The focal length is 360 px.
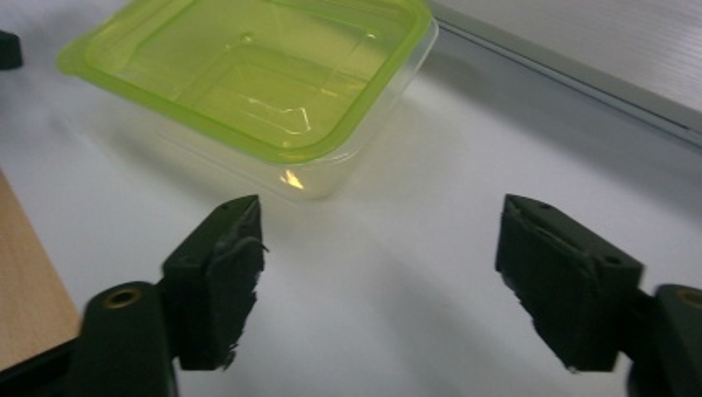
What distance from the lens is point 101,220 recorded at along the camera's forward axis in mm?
178

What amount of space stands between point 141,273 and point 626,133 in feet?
0.78

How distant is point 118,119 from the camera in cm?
21.5

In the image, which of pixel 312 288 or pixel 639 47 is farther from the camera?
pixel 639 47

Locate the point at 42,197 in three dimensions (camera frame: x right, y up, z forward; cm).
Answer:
(-16.3, 0.1, 18.9)

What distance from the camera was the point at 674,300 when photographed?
0.06 meters

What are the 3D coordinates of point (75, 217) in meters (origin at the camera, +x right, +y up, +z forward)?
(-0.139, -0.009, 0.181)

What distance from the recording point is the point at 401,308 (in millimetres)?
141

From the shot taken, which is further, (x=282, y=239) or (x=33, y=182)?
(x=33, y=182)

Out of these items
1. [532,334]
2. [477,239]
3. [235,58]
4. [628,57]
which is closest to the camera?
[532,334]

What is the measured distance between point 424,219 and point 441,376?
0.06 m

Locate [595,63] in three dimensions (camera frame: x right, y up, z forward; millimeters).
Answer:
(123, 68, 178)

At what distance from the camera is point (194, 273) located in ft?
0.21

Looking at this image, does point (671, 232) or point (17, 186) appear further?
point (17, 186)

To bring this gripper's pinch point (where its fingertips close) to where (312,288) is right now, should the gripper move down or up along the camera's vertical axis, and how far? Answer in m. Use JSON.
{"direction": "down", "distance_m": 0.029}

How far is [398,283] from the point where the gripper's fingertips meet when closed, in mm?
44

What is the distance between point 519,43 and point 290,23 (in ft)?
0.47

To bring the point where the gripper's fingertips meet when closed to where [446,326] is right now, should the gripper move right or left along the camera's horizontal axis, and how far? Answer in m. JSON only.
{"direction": "right", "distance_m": 0.028}

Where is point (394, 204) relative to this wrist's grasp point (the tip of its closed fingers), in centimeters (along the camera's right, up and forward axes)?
(1.2, 0.6, 5.3)

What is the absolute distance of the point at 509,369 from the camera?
126 mm

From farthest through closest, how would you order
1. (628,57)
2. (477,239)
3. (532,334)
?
1. (628,57)
2. (477,239)
3. (532,334)

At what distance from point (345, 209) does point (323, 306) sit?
1.79 inches

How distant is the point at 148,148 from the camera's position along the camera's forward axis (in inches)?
7.91

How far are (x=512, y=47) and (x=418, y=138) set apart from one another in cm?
7.9

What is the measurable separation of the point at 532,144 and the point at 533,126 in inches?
0.48

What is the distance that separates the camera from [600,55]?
18.1cm

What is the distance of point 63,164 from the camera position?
0.655 feet
